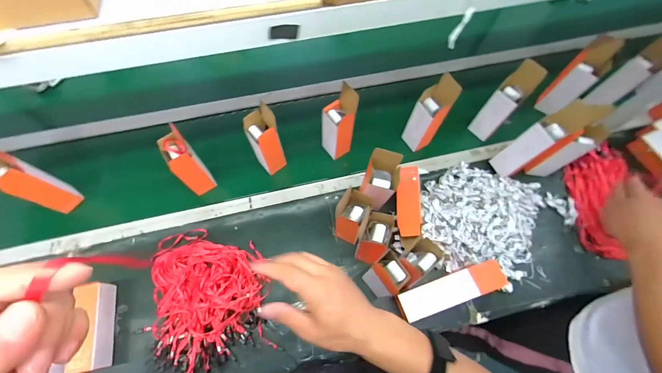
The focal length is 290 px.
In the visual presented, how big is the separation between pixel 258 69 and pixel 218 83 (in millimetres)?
184

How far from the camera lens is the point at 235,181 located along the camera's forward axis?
3.167ft

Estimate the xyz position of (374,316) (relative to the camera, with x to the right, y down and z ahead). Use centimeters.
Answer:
(5.2, 15.6, 35.4)

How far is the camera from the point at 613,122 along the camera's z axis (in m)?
1.002

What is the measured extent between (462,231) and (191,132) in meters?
0.838

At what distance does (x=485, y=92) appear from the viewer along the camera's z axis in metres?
0.873

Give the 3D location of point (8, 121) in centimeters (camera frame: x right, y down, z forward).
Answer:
(-126.1, -25.3, 115.0)

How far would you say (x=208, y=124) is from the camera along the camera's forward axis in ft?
3.000

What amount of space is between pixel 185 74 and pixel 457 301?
1191 mm

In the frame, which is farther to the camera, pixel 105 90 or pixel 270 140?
pixel 105 90

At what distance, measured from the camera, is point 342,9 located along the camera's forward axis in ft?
1.219

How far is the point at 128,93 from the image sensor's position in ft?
3.767

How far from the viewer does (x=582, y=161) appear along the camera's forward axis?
87.1cm

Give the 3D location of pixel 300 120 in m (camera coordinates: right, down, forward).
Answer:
(-0.101, -0.219, 0.983)

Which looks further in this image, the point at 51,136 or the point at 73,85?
the point at 73,85

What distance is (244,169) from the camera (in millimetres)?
960

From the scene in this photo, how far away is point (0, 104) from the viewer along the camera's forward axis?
1080mm

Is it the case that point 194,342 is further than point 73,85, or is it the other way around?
point 73,85

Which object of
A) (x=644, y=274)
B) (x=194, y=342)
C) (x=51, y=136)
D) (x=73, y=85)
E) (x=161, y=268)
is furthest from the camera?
(x=73, y=85)

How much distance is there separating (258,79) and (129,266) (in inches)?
29.32

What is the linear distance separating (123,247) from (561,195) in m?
1.228

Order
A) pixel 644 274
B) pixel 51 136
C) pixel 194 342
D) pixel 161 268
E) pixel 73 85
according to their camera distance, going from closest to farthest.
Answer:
pixel 644 274
pixel 194 342
pixel 161 268
pixel 51 136
pixel 73 85

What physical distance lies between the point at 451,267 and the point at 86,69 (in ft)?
2.674
